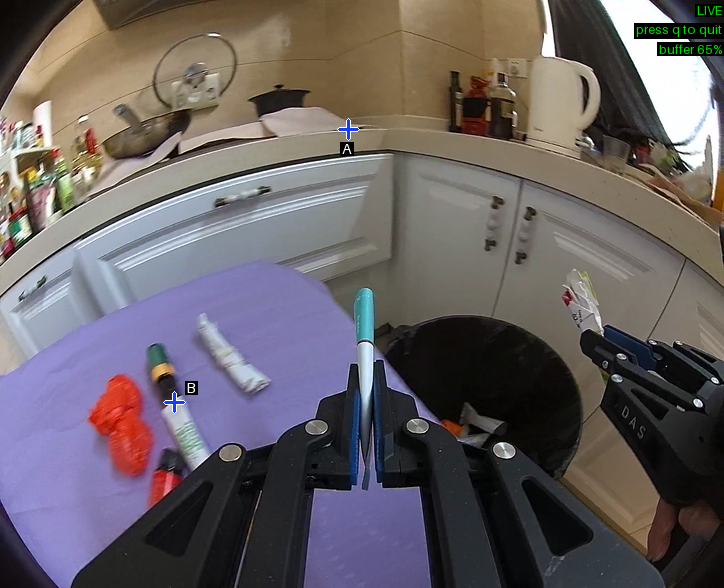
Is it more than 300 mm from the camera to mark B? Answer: No
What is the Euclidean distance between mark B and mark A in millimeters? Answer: 664 mm
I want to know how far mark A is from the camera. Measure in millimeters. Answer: 587 mm
